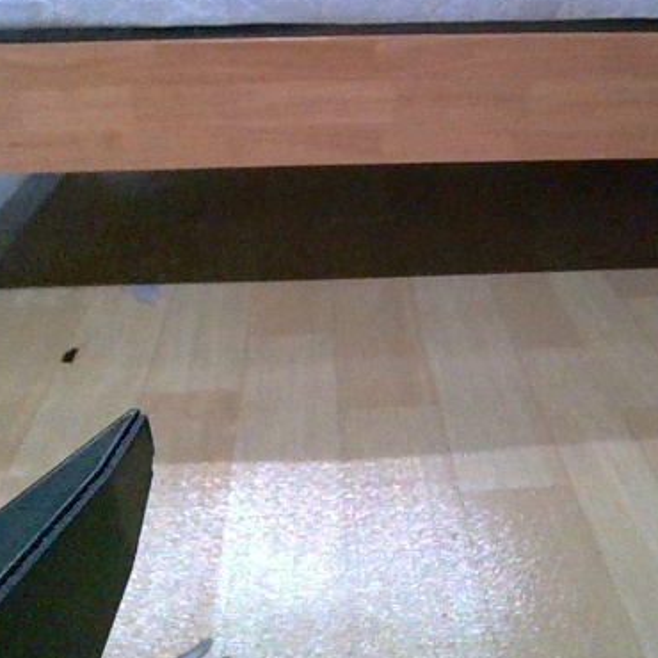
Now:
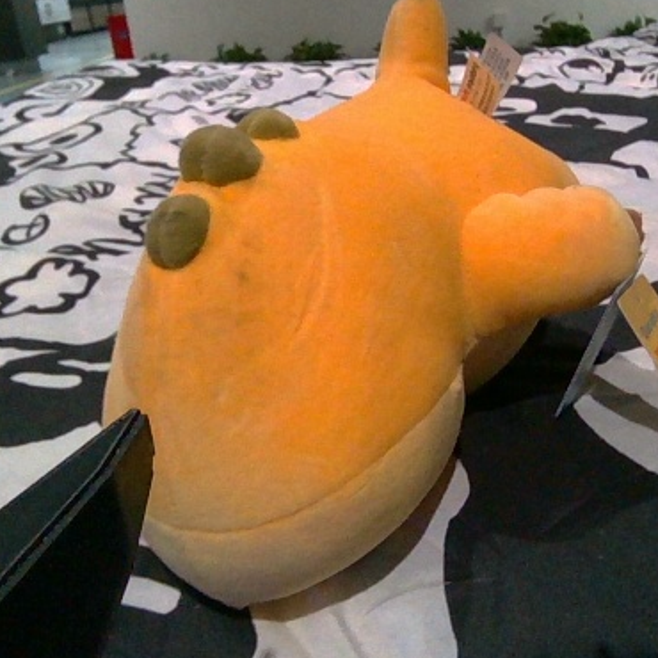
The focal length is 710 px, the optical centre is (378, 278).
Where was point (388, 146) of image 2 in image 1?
out of view
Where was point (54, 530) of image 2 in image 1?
on the gripper
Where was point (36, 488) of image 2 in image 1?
on the gripper
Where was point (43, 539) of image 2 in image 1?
on the gripper
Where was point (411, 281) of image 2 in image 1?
out of view
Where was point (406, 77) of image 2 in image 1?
out of view
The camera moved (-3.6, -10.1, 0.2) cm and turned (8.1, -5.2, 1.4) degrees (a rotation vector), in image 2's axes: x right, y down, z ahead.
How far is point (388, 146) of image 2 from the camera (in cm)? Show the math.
In image 1: out of view, so can't triangulate
Estimated depth ≈ 23.1 cm
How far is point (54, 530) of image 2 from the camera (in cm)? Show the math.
In image 1: it moves with the camera, so can't triangulate
Estimated depth ≈ 7.4 cm
